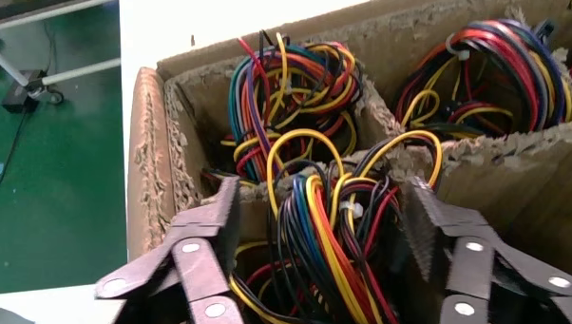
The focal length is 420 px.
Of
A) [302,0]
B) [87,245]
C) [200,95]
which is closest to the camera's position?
[200,95]

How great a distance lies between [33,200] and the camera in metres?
1.493

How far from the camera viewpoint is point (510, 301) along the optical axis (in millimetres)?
96

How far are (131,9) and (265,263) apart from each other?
2.058 ft

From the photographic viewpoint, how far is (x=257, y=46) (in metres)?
0.206

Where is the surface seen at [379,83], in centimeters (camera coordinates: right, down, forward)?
(5.4, -4.5, 24.0)

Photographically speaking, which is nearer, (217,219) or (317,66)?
(217,219)

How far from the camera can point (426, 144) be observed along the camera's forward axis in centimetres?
18.2

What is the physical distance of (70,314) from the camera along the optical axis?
902mm

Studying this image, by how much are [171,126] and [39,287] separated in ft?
4.567

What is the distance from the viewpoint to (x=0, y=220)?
1.468 meters

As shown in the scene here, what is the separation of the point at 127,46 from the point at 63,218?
3.302 ft

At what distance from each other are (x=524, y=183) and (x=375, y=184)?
0.298ft

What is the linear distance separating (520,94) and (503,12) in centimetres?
7.1

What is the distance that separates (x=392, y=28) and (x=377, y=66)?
0.071 ft

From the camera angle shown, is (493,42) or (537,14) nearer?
(493,42)

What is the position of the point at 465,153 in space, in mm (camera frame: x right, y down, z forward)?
(79, -4, 181)

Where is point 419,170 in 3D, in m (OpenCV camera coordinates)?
(0.059, 0.004, 0.181)

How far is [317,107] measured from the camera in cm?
21.3

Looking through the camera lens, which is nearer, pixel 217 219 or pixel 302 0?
pixel 217 219

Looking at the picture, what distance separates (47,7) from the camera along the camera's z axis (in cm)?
134.5

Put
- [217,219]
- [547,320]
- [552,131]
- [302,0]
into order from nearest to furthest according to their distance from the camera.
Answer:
[547,320] → [217,219] → [552,131] → [302,0]

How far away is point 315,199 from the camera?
16.0 cm
